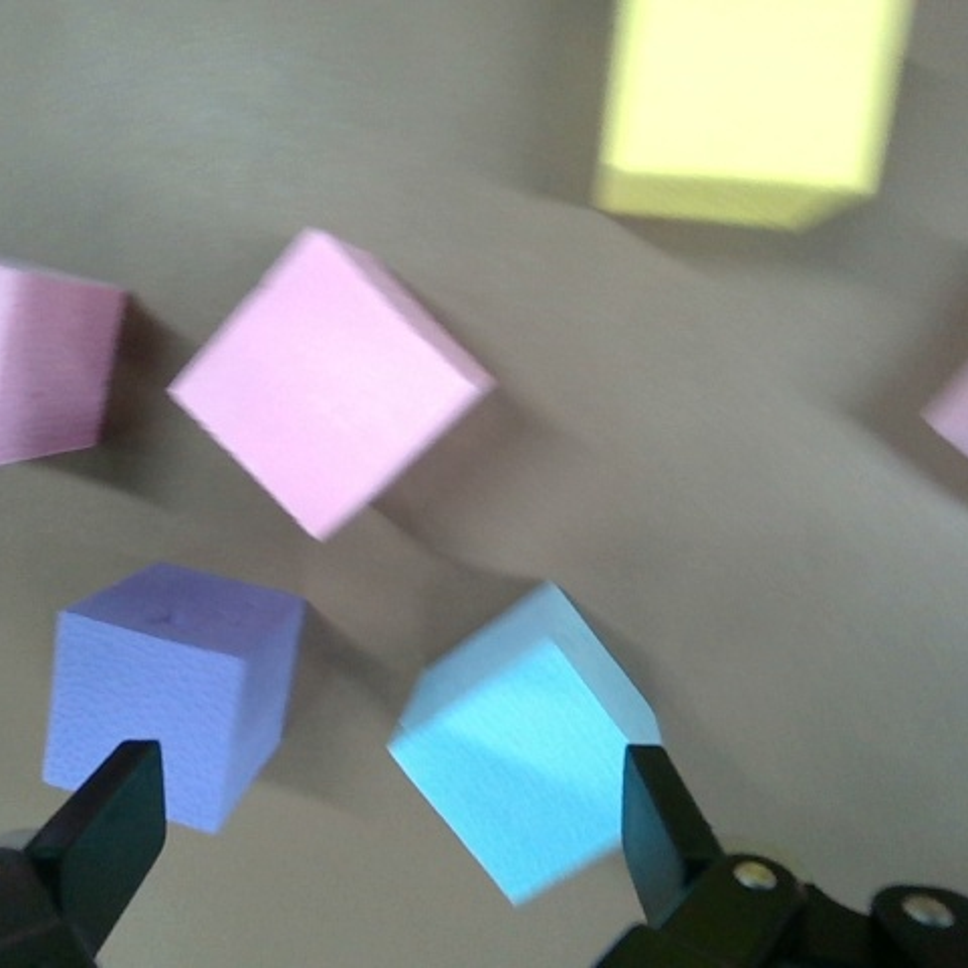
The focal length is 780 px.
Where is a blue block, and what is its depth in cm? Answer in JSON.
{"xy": [178, 656], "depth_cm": 23.4}
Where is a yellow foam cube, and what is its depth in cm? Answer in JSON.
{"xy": [747, 105], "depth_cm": 18.7}
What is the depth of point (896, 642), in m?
0.261
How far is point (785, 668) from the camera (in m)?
0.267
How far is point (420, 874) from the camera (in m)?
0.302
